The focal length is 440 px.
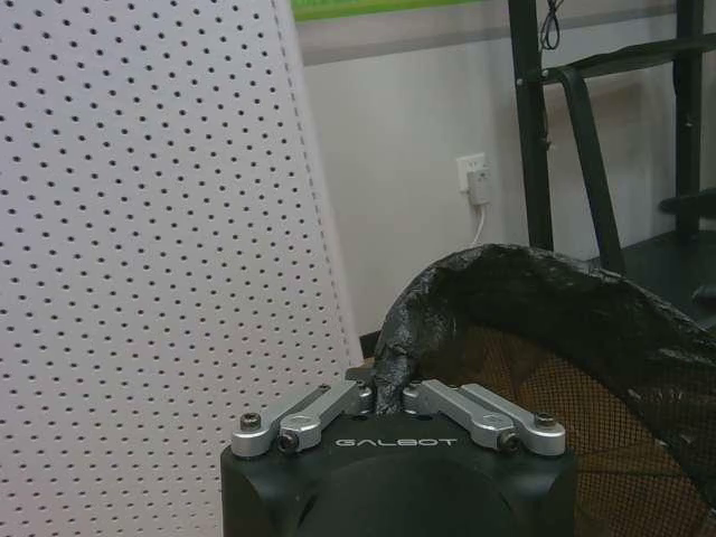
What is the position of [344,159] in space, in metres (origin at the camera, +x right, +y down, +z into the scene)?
(-0.033, -0.263, 0.995)

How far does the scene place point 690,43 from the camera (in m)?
0.89

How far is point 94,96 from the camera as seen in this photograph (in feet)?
1.22

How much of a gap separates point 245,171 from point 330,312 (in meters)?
0.17

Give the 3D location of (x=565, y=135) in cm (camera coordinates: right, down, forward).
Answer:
(55.5, -37.6, 117.3)

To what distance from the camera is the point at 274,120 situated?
42.4 cm

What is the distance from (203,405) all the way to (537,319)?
0.34 metres

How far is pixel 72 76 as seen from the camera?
1.190ft

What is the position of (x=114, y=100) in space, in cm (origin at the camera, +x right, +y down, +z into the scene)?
(-20.9, -15.1, 37.6)

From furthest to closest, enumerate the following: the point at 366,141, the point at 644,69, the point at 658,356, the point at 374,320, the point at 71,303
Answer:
the point at 644,69
the point at 374,320
the point at 366,141
the point at 71,303
the point at 658,356

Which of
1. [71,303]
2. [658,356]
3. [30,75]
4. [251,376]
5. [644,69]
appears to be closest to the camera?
[658,356]

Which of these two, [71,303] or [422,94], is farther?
[422,94]

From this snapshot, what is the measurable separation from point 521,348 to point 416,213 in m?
0.81

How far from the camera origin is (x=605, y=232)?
2.882 feet

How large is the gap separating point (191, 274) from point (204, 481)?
225 millimetres

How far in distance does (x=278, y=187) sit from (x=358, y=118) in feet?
2.01

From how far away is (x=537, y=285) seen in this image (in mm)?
281

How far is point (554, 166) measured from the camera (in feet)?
3.88

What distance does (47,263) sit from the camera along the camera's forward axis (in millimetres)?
381

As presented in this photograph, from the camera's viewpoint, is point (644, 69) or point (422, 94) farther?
point (644, 69)

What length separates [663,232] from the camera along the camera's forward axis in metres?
1.35

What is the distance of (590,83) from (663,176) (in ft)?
1.32

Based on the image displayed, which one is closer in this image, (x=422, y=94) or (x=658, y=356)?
(x=658, y=356)
